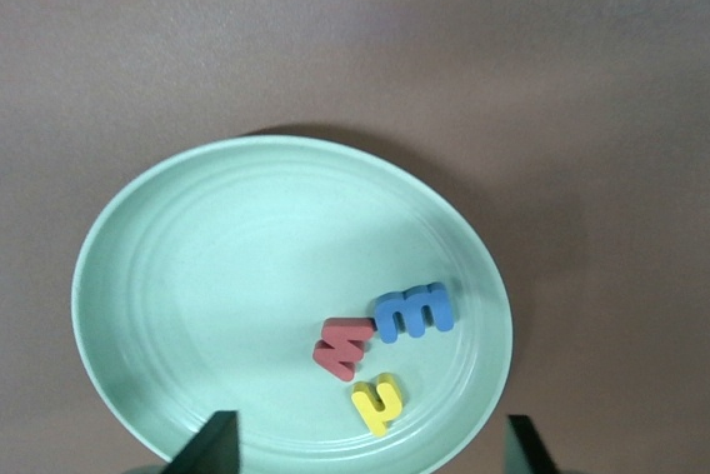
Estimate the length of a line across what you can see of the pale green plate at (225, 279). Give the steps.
Real span ≈ 19.5 cm
Opposite edges: (92, 225), (491, 411)
Span in pixels = √((491 − 92)² + (411 − 225)²) = 440 px
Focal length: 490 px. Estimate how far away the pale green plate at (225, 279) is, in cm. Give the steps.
Depth = focal length × real span / span in pixels = 490 × 19.5 / 440 = 21.7 cm
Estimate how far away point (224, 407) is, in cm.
26.3
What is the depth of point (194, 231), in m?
0.22
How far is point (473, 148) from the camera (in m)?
0.21
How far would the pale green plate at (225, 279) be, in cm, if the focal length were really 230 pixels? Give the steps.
Depth = focal length × real span / span in pixels = 230 × 19.5 / 440 = 10.2 cm
